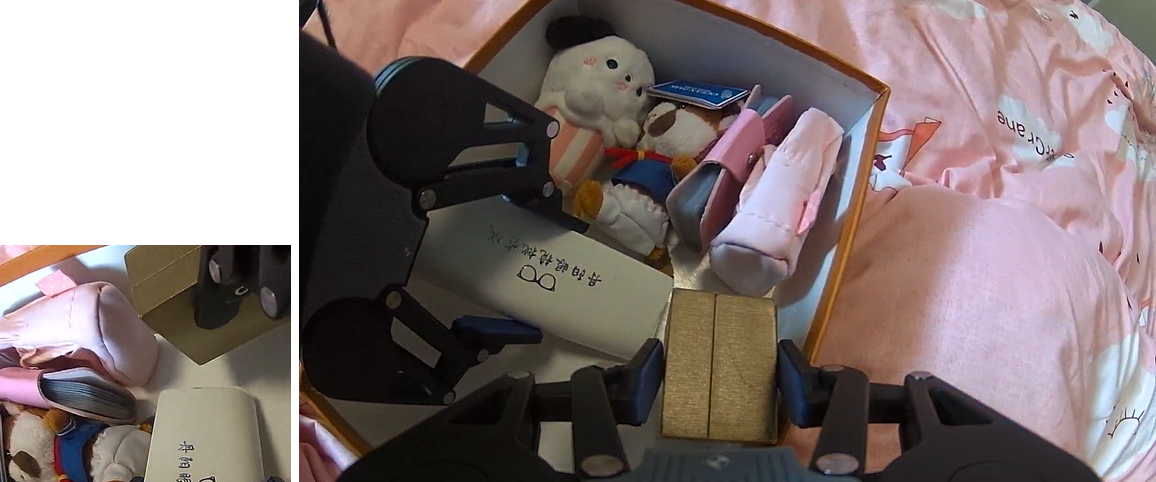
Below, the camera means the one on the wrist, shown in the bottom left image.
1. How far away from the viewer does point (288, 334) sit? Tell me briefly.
Point (288, 334) sits 0.194m from the camera.
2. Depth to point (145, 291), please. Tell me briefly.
Relative to the camera, point (145, 291) sits at a depth of 0.125m.
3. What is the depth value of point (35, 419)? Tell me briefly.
The estimated depth of point (35, 419) from the camera is 0.182m.
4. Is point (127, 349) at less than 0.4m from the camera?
yes
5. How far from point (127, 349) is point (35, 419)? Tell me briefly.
The real-world distance between point (35, 419) and point (127, 349) is approximately 0.066m.
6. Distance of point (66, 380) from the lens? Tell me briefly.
In this image, the depth of point (66, 380) is roughly 0.171m.
